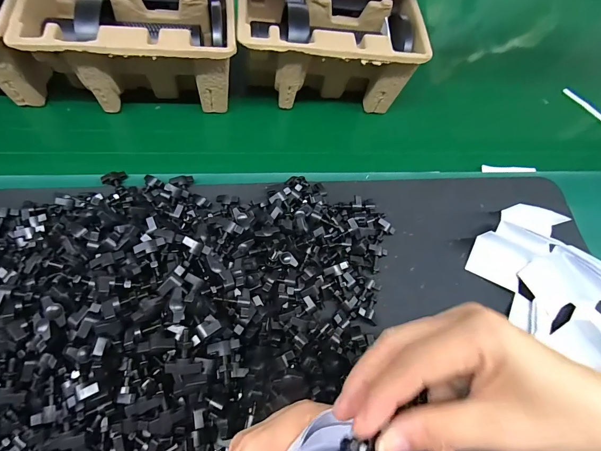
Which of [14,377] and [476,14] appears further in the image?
[476,14]

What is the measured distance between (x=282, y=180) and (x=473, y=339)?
0.28 m

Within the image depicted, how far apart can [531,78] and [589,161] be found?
0.39m

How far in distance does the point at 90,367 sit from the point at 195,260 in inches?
4.42

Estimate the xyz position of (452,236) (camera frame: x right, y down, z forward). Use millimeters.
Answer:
(181, 13, 412)

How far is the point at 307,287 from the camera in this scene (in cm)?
33.8

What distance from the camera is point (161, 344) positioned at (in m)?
0.24

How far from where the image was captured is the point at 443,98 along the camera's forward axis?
1664 millimetres

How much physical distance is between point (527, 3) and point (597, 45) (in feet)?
0.88

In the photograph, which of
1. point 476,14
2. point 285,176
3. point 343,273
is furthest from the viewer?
point 476,14

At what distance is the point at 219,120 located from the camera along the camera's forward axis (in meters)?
0.47

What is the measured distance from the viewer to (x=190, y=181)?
0.38m

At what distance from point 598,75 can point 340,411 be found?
1.53m

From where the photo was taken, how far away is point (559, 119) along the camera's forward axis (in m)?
1.33

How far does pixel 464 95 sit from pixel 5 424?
72.02 inches

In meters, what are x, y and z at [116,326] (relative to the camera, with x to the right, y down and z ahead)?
(-0.136, 0.074, 0.239)

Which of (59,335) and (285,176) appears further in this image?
(285,176)

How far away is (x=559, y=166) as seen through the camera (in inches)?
56.51

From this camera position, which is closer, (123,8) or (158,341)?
(158,341)

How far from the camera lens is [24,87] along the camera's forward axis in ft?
1.21

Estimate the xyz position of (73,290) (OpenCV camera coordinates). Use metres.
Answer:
(-0.180, 0.052, 0.255)

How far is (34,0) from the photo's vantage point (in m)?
0.34

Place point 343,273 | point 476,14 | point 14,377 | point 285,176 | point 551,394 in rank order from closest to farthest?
point 551,394 < point 14,377 < point 343,273 < point 285,176 < point 476,14
